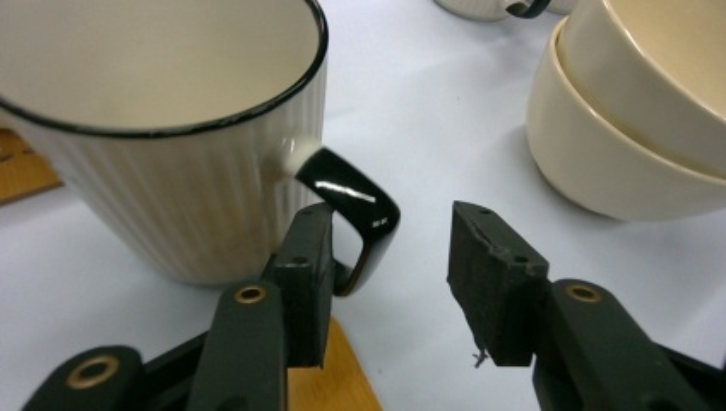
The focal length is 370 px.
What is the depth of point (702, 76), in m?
0.196
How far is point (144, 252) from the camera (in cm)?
13.0
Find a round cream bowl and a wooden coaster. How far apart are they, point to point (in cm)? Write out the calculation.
Round cream bowl: at (625, 184), depth ≈ 16.4 cm
Wooden coaster: at (28, 177), depth ≈ 17.0 cm
Gap in the image plane ≈ 27.1 cm
Depth gap = 17.0 - 16.4 = 0.6 cm
Straight-line distance = √(gap in the image plane² + depth gap²) = √(27.1² + 0.6²) = 27.1 cm
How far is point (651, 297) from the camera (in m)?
0.186
